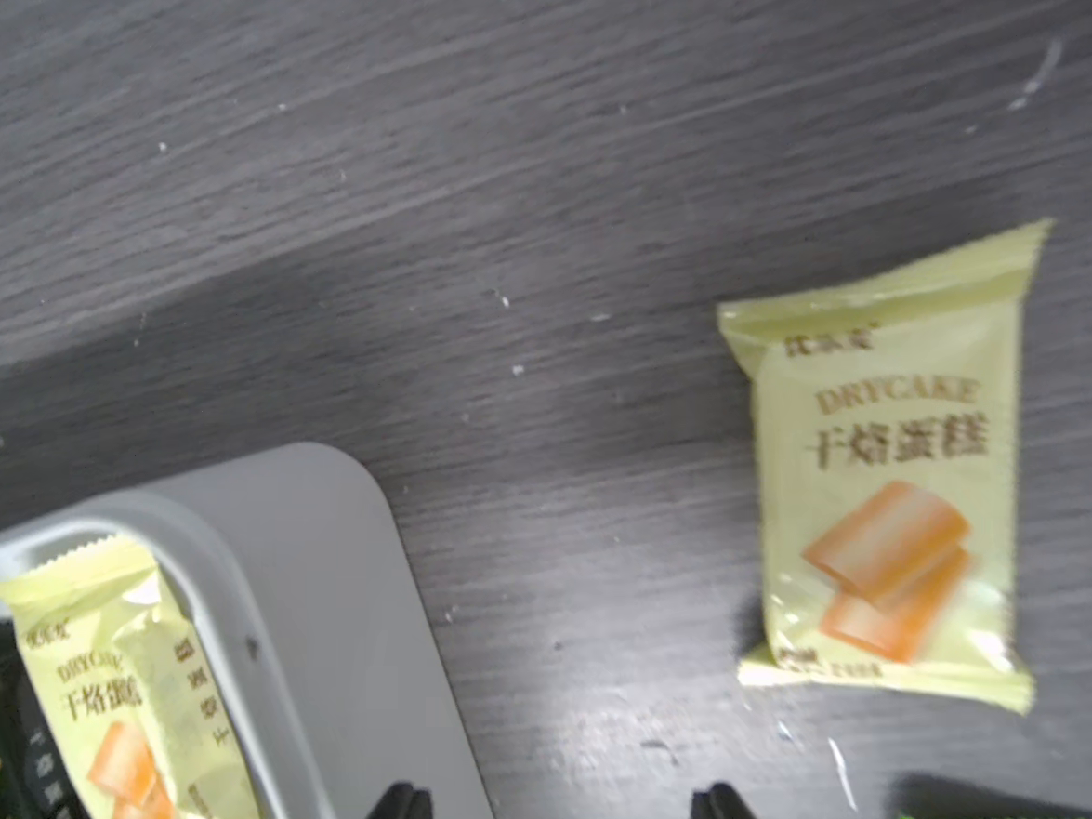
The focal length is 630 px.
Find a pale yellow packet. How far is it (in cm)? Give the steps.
Position in the image: (879, 364)
Edge pixels: (869, 685), (884, 273)
Size in the image = sqrt((884 - 869)**2 + (685 - 273)**2) = 412 px
Actual size ~ 7.3 cm
Distance = focal length * actual size / size in the image = 630 * 7.3 / 412 = 11.2 cm
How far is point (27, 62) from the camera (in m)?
0.156
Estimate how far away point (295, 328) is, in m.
0.153
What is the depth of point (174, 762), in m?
0.157
